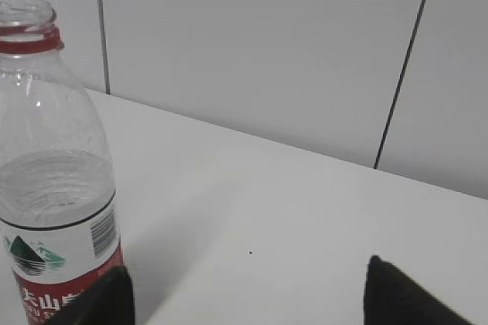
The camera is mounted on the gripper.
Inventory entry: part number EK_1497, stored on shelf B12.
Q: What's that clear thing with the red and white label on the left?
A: A plastic bottle
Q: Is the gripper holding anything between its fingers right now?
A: No, the gripper is open with nothing held between its fingers.
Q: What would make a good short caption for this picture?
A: Clear bottle on a white table
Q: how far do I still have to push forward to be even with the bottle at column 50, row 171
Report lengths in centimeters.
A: 10.6 centimetres.
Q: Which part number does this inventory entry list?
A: EK_1497
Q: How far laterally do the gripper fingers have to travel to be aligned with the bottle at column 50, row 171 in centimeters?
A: Left by 9.5 centimetres.
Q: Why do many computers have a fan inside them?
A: The fan moves air through the computer to keep its parts from overheating.
